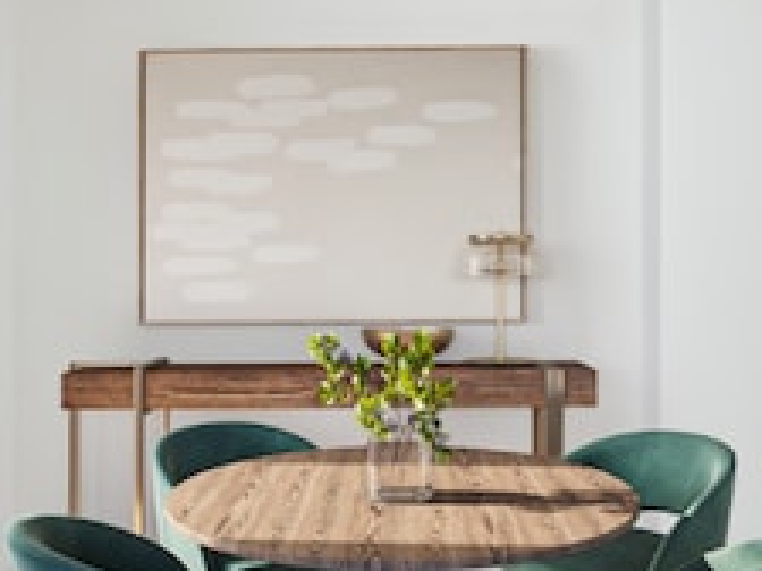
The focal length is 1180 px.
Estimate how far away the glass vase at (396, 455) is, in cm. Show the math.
Edges: (400, 408), (400, 503)
Real span ≈ 21.4 cm
Span in pixels = 503 - 408 = 95 px
Depth = focal length * real span / span in pixels = 1180 * 21.4 / 95 = 265.8 cm
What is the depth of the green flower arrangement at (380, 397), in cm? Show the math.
Edges: (317, 389), (453, 389)
Real span ≈ 29.9 cm
Span in pixels = 453 - 317 = 136 px
Depth = focal length * real span / span in pixels = 1180 * 29.9 / 136 = 259.4 cm
